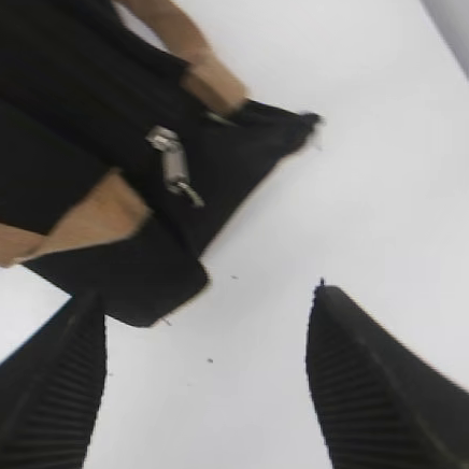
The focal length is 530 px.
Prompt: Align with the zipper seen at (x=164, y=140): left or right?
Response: Should be left.

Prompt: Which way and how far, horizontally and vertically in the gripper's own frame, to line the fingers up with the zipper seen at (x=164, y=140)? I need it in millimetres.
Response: Go 26 millimetres to the left and 21 millimetres down.

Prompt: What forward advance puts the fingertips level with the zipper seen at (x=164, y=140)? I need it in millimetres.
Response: It's 233 millimetres.

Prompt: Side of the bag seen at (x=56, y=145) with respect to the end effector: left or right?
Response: Confirmed: left.

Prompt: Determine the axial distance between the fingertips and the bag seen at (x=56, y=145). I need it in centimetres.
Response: The bag seen at (x=56, y=145): 20.5 centimetres.

